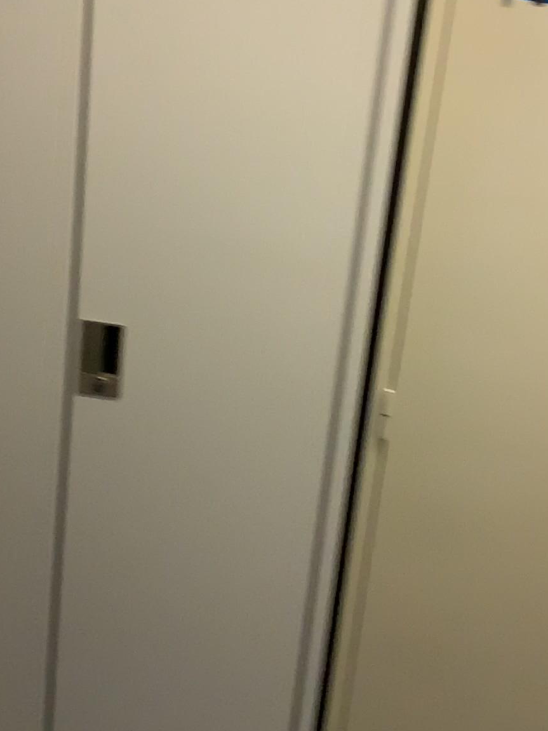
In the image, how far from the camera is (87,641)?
1.93 m

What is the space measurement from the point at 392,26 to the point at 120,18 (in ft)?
1.38

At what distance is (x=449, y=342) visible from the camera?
5.50 ft

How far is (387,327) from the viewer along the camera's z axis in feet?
5.51

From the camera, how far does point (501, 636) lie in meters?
1.84

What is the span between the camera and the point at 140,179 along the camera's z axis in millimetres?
1627

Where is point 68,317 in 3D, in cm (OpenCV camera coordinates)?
(-35, -8, 172)

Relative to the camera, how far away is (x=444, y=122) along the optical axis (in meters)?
1.55

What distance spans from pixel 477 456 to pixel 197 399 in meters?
0.49

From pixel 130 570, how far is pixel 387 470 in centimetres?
50

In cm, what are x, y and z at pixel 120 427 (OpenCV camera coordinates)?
(-26, 11, 178)

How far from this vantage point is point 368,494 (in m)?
1.77

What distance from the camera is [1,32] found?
62.3 inches

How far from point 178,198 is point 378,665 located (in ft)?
3.02

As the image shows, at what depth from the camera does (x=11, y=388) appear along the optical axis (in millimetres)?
1788

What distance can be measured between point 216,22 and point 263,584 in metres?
0.97

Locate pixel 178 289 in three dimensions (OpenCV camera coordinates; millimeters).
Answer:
(-158, -126, 1679)
